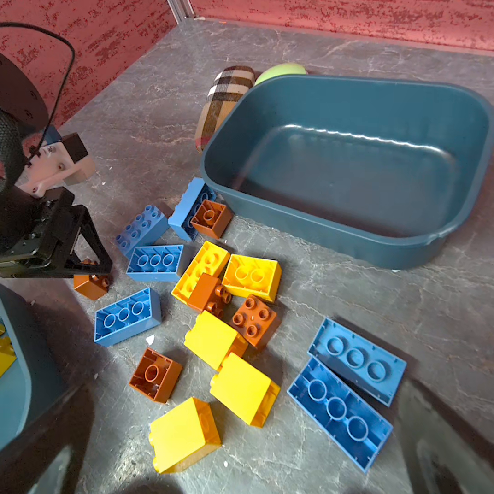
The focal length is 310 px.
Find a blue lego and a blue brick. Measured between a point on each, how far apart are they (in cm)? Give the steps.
Blue lego: at (346, 417), depth ≈ 21.5 cm
Blue brick: at (128, 317), depth ≈ 30.9 cm
Offset across the image ≈ 18.9 cm
Depth offset = 30.9 - 21.5 = 9.4 cm
Distance = sqrt(offset across the image^2 + depth offset^2) = sqrt(18.9^2 + 9.4^2) = 21.1 cm
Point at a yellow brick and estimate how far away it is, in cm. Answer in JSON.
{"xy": [214, 340], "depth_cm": 25.5}
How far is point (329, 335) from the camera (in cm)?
25.0
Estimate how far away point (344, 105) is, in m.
0.34
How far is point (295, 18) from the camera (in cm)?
55.9
